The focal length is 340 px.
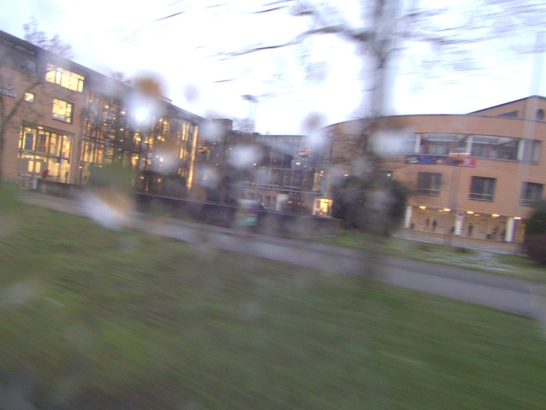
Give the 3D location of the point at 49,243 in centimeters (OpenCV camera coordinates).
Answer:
(-460, 76, 680)

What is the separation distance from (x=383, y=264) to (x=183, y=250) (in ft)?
14.3

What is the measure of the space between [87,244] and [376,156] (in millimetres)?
5988

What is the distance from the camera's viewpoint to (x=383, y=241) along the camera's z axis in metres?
5.23

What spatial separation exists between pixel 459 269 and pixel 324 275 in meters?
5.79

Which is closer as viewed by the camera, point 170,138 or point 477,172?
point 170,138

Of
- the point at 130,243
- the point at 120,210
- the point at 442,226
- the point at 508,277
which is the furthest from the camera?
the point at 442,226

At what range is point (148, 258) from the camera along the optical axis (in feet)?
21.5

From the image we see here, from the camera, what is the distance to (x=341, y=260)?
901cm

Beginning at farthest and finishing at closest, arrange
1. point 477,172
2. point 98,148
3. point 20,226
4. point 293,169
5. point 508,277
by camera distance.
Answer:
1. point 477,172
2. point 98,148
3. point 293,169
4. point 508,277
5. point 20,226

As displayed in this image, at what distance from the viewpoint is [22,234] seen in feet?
24.3

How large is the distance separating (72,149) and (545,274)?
43760mm

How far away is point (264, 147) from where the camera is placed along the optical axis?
829 inches

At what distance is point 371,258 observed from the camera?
518cm

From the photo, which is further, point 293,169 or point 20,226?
point 293,169

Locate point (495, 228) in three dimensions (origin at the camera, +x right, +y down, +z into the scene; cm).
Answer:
(2515, 255, 4050)

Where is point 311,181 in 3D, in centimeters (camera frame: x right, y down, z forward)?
(198, -117, 1818)

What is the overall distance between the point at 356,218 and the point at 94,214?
1352 cm

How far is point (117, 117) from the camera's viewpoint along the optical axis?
22.7 m

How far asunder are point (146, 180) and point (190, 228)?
15.4 m

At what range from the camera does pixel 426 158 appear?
129ft

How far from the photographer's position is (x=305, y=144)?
57.6 feet

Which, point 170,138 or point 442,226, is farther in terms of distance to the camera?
point 442,226
